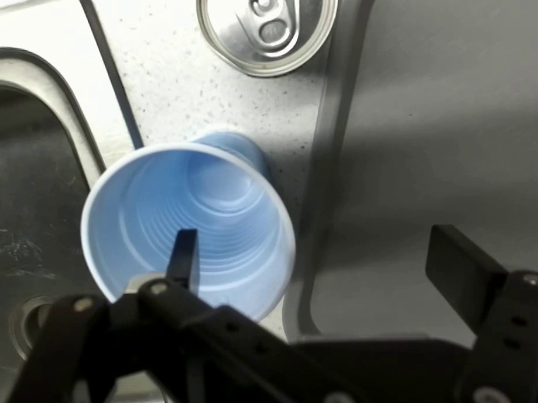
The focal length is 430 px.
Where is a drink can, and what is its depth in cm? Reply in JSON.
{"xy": [235, 42], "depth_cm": 16.6}
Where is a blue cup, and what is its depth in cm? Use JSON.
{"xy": [229, 236], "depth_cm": 27.1}
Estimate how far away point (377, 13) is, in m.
0.250
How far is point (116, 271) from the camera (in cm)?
20.3
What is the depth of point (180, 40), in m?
0.268
